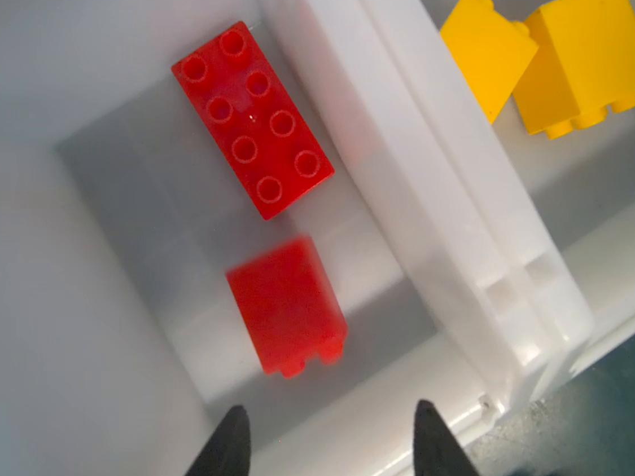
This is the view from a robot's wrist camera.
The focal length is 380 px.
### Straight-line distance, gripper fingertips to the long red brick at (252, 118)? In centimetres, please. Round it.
9 centimetres in a straight line.

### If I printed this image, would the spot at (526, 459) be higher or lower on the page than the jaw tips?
The spot at (526, 459) is lower in the image.

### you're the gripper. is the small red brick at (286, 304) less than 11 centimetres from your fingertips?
Yes.

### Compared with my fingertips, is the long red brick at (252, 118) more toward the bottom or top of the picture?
The long red brick at (252, 118) is nearer the top of the picture than the fingertips.

